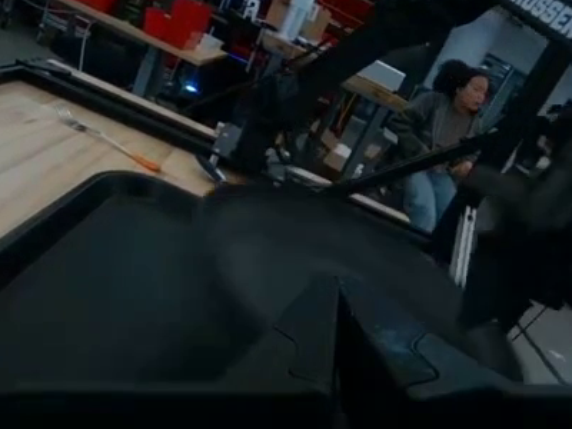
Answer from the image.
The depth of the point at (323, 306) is 8.3 cm.
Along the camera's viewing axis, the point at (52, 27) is 357.5 cm out.
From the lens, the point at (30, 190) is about 46.1 cm away.
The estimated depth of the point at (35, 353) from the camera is 29.3 cm.
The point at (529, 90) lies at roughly 71.2 cm from the camera.
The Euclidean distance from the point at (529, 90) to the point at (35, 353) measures 73.9 cm.
